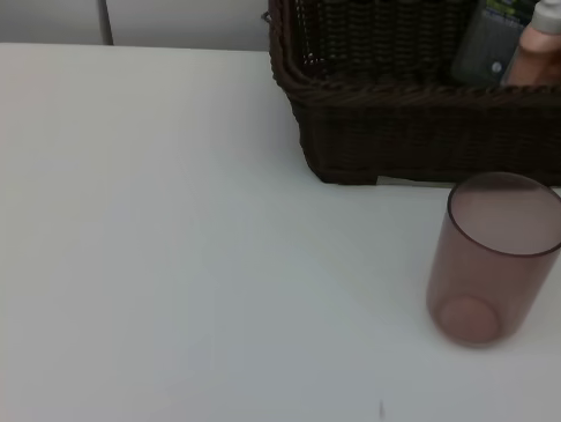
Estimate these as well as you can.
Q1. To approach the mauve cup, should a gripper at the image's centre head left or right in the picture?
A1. Right.

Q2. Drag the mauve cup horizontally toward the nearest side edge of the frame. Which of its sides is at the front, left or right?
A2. Right.

